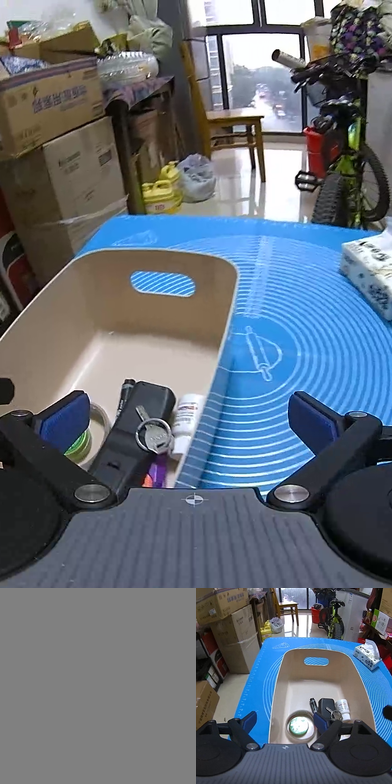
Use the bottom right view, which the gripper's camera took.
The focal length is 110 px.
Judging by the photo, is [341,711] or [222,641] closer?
[341,711]

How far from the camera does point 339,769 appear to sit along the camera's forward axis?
3.9cm

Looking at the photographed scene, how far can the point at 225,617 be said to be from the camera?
54.8cm

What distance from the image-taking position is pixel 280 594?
2165 millimetres

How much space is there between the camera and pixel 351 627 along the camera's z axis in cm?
123.2

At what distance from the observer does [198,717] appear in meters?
0.570

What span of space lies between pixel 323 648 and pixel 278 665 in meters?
0.252

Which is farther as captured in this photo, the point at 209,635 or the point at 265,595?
the point at 265,595

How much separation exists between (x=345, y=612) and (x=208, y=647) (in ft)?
5.448

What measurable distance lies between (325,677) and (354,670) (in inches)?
4.71

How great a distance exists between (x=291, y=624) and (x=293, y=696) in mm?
2025

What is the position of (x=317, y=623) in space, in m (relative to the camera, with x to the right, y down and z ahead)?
(0.483, -1.228, 1.928)

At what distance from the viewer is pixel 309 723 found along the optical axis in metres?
0.287

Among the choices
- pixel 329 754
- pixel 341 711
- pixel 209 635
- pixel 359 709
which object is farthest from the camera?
pixel 209 635

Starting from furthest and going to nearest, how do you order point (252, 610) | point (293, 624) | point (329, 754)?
point (293, 624) > point (252, 610) > point (329, 754)

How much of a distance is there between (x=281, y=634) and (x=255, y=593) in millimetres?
856

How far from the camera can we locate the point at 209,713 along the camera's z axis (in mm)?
698

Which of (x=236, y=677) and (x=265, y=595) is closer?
(x=236, y=677)

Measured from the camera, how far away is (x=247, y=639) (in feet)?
2.954

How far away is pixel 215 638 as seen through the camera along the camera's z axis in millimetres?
730

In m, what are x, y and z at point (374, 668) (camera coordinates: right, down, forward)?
(0.372, -0.082, 0.420)

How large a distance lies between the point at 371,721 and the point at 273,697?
0.205 m

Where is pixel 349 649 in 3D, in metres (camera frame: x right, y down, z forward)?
(0.301, -0.195, 0.535)
